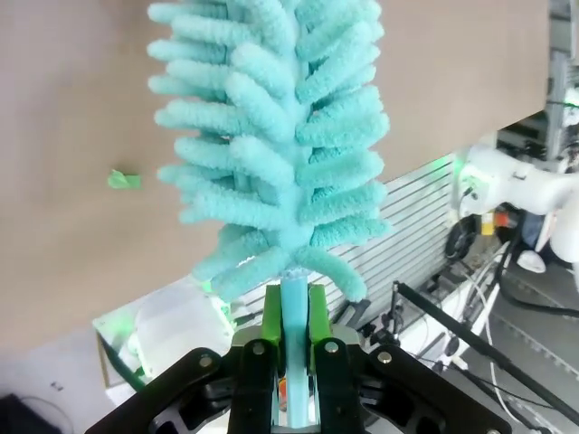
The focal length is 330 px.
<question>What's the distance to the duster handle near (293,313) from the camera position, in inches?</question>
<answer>Approximately 4.6 inches.</answer>
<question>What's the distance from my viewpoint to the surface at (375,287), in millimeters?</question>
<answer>Approximately 772 millimeters.</answer>
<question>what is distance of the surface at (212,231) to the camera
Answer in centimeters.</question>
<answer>Approximately 31.1 centimeters.</answer>
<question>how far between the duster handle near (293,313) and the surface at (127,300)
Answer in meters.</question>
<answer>Approximately 0.242 meters.</answer>
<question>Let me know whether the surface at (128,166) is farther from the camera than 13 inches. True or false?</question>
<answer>False.</answer>
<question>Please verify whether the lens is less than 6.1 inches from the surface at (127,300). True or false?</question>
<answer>False.</answer>
